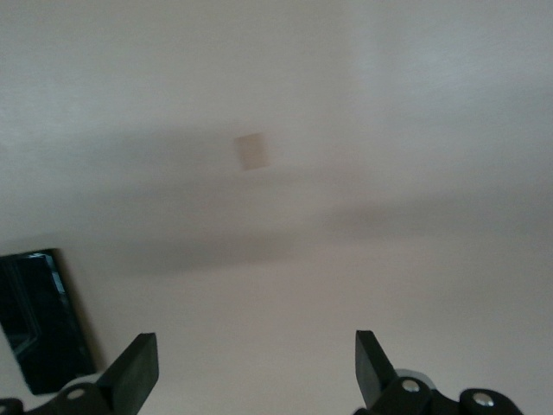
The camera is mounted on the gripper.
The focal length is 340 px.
[request] Depth reading at the point at column 293, row 60?
[reply] Roughly 272 mm.
[request] From where the camera is, is the point at column 414, row 85 the more distant one compared to the long slim black slab phone at column 40, row 319? Write 1 for yes and 0 for no.
[reply] 0
[request] Determine whether the point at column 270, row 349 is positioned farther from the camera than the point at column 54, row 70. Write 1 for yes and 0 for no.
[reply] 1
[request] Please tell me the depth of the point at column 122, row 89 as seen from the camera.
[reply] It's about 278 mm away.
[request] What is the distance between the long slim black slab phone at column 40, row 319 and the point at column 132, row 329, measured point to point?
[reply] Close to 89 mm.
[request] Checking: how far is the point at column 303, row 239 from my camera right now?
[reply] 317 mm, roughly.
[request] Let me know the depth of the point at column 132, row 329.
[reply] The camera is 345 mm from the point at column 132, row 329.
